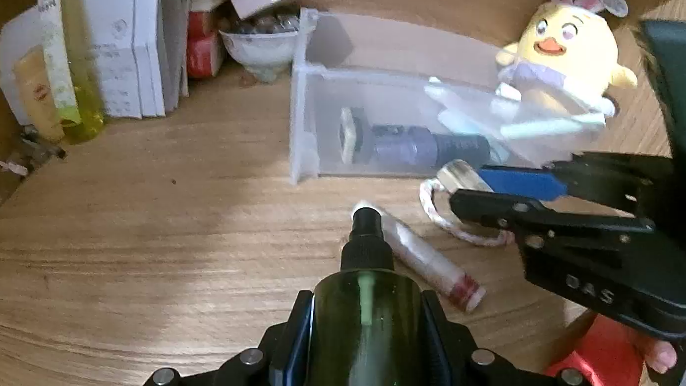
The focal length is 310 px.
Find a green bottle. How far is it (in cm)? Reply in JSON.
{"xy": [367, 353], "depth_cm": 8.3}
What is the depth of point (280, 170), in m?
0.196
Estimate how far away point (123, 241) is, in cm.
13.7
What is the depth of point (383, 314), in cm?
9.2
